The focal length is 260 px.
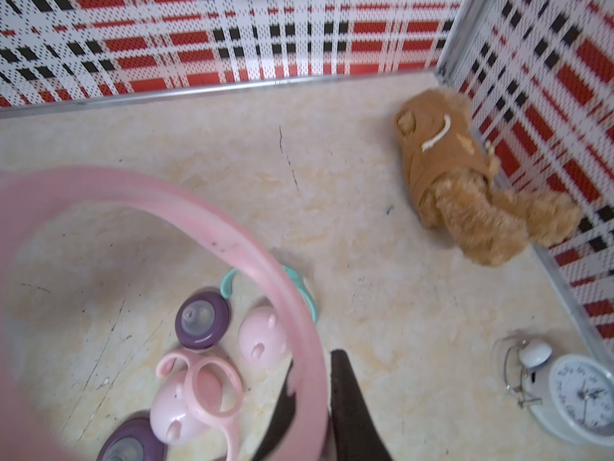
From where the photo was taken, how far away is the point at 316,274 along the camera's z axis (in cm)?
37.6

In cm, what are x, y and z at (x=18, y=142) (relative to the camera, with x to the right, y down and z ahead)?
(-52.9, -15.1, 49.5)

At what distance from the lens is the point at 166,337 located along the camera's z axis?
0.347m

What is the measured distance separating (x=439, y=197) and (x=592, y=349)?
0.945ft

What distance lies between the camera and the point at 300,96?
535 mm

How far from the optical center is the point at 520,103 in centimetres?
44.9

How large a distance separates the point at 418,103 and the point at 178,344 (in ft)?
1.494

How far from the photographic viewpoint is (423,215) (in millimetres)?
386

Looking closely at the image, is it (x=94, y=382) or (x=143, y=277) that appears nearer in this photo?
(x=94, y=382)

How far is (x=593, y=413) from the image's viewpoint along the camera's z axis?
0.857 feet

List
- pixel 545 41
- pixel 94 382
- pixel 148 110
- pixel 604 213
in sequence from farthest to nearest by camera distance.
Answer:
pixel 148 110, pixel 545 41, pixel 604 213, pixel 94 382

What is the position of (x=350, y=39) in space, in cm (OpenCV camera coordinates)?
(9.4, -38.0, 54.2)

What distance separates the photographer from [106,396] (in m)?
0.322

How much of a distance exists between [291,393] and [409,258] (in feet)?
1.143

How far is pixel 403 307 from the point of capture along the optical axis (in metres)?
0.355

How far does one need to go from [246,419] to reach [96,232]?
0.342 m

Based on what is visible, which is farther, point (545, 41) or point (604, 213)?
point (545, 41)
